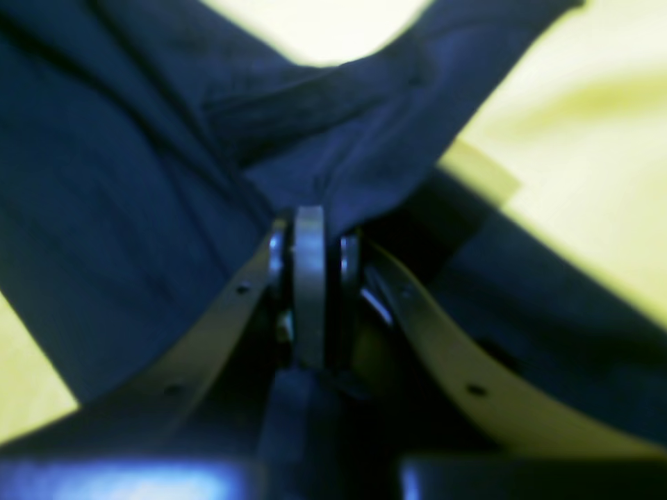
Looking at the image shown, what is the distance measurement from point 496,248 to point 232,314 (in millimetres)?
120

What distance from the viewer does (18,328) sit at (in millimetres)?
213

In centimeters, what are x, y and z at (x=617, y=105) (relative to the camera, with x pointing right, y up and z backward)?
(12.3, 6.3, -16.9)

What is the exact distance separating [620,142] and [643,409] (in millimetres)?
110

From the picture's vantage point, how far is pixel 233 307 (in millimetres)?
78

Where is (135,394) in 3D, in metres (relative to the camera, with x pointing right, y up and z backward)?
(-0.028, -0.021, -0.054)

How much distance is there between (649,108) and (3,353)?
35.1 centimetres

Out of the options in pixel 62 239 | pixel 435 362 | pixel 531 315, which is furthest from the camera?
pixel 62 239

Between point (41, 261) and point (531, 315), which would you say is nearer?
point (531, 315)

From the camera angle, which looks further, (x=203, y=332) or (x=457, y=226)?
(x=457, y=226)

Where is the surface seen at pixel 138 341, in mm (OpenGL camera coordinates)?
(-105, -49, -200)

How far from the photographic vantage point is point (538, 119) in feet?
0.555

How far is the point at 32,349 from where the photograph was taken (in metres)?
0.210

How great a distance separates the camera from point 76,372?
8.11 inches

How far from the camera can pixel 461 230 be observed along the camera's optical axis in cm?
16.0

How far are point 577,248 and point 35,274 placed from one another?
0.281 meters

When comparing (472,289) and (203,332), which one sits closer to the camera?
(203,332)

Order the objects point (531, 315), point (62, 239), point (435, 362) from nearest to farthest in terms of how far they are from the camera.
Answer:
1. point (435, 362)
2. point (531, 315)
3. point (62, 239)

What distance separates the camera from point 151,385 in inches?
2.20

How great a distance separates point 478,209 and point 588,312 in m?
0.057

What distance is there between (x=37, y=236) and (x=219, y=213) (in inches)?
5.01

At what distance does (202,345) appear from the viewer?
66 mm

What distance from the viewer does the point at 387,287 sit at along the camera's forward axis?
0.085m
